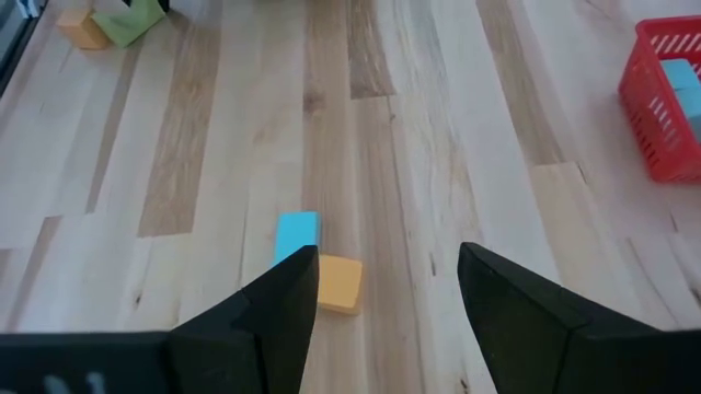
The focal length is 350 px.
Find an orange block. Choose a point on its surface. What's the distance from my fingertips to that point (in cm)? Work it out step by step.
Where the fingertips would meet: at (390, 260), depth ≈ 10.9 cm
Orange block: at (340, 269), depth ≈ 21.9 cm
Ahead = object depth − fingertip depth = 21.9 − 10.9 = 11.0 cm
Right of the fingertips ≈ -2.0 cm
Down from the fingertips ≈ 2.5 cm
Total distance = √(ahead² + right² + down²) = √(11.0² + (-2.0)² + 2.5²) = 11.5 cm
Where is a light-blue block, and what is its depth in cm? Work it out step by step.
Position in the image: (298, 223)
Edge pixels: (277, 236), (318, 241)
Size in pixels = √((318 − 277)² + (241 − 236)²) = 41 px
True size ≈ 3.0 cm
Distance = focal length × true size / size in pixels = 350 × 3.0 / 41 = 25.6 cm
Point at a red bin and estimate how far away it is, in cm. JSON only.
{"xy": [670, 34], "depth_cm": 24.9}
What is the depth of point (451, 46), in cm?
32.9
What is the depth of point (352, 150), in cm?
29.2
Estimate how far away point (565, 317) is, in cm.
6.1
